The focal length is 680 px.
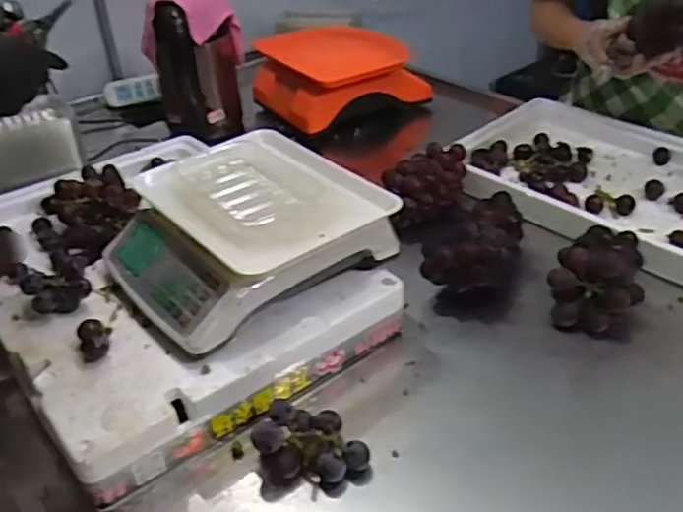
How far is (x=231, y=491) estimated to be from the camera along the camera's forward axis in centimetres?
66.7

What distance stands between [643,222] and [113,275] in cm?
74.9

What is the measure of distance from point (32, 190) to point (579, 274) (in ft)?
2.72

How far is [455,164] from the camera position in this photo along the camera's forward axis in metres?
1.05

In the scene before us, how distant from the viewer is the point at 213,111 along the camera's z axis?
1.30 meters

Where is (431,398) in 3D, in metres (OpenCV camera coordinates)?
(0.101, 0.159, 0.756)

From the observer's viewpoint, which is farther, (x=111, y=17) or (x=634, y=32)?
(x=111, y=17)

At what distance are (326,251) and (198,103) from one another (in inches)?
25.89

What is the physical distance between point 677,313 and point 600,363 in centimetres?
13.9

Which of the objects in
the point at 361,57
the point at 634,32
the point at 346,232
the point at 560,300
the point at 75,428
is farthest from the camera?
the point at 361,57

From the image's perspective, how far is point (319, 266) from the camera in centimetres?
73.9

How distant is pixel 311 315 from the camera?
29.99 inches

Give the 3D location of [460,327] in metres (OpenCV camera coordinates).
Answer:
(0.150, 0.090, 0.860)

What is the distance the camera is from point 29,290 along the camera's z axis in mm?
749

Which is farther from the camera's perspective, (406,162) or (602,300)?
(406,162)

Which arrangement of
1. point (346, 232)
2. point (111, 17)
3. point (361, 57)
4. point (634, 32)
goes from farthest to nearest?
point (111, 17) → point (361, 57) → point (634, 32) → point (346, 232)

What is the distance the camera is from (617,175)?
1.11 m

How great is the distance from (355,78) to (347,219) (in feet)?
2.06

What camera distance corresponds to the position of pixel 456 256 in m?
0.84

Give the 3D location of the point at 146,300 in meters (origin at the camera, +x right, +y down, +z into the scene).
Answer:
(-0.217, 0.050, 0.752)

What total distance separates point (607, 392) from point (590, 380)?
2.3 cm

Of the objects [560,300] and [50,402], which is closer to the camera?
[50,402]

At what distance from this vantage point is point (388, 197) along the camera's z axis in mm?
764
